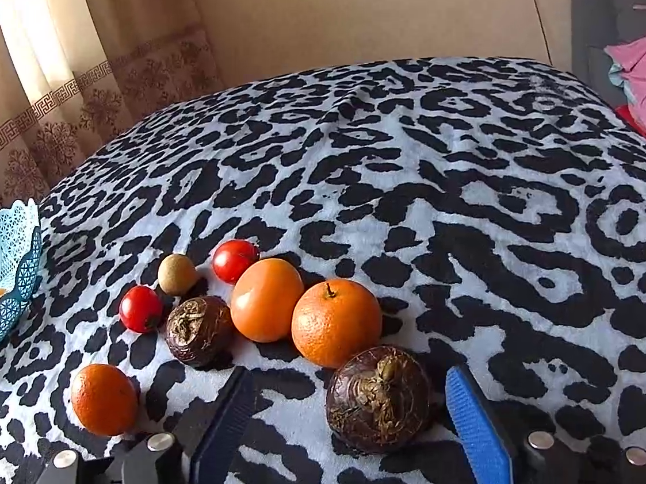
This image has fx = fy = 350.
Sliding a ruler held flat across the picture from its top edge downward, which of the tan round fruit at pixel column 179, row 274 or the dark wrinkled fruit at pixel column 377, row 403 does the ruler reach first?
the tan round fruit

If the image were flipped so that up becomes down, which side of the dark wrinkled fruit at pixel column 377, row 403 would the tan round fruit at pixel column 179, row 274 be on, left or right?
left

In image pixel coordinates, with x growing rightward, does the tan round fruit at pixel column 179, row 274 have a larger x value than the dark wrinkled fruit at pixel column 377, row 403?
no

